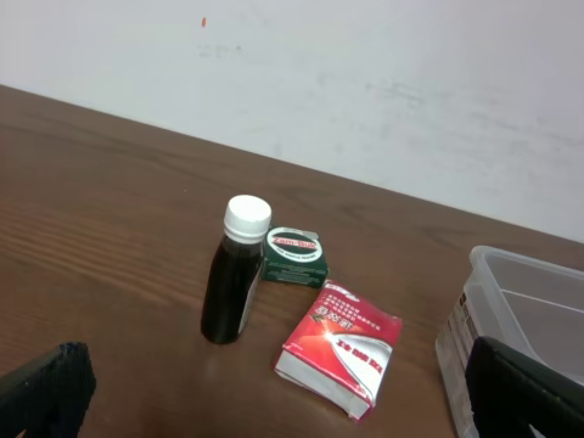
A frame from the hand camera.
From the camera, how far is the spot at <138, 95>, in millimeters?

599 mm.

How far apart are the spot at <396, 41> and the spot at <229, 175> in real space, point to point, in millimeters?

283 mm.

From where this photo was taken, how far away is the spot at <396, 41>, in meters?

0.525 m.

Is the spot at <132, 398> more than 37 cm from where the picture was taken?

No.

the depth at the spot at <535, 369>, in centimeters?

7.7 cm.

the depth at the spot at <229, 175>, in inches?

21.3 in.

